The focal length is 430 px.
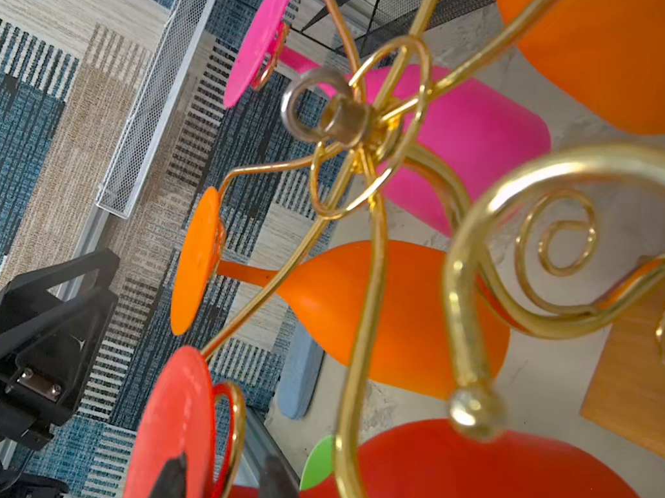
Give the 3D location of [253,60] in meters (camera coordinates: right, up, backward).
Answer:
(-0.041, 0.090, -0.216)

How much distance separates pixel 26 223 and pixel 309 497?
27.52 inches

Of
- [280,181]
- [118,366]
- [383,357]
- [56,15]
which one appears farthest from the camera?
[280,181]

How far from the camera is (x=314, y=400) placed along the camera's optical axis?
26.73 inches

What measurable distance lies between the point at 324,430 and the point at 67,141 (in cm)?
58.0

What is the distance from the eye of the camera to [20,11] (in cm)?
57.5

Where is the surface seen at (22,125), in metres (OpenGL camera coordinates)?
(-0.492, 0.186, -0.594)

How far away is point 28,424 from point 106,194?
46.7 cm

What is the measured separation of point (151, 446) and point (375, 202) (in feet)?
0.28

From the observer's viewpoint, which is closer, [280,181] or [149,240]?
[149,240]

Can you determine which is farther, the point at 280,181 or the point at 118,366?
the point at 280,181

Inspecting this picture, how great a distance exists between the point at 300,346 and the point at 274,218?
235mm

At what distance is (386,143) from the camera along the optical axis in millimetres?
140

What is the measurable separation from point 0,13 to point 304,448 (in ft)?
2.56

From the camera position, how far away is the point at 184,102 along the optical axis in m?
0.72

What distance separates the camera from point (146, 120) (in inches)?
25.75

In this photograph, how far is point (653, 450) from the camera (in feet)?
1.12

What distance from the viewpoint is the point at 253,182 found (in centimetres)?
79.8

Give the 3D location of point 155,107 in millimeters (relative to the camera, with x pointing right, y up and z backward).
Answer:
(-288, 217, -660)

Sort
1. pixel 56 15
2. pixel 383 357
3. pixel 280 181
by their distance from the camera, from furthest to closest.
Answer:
pixel 280 181, pixel 56 15, pixel 383 357

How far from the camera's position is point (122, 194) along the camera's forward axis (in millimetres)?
639

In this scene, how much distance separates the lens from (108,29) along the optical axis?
25.39 inches

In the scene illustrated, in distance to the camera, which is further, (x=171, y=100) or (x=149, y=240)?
(x=149, y=240)
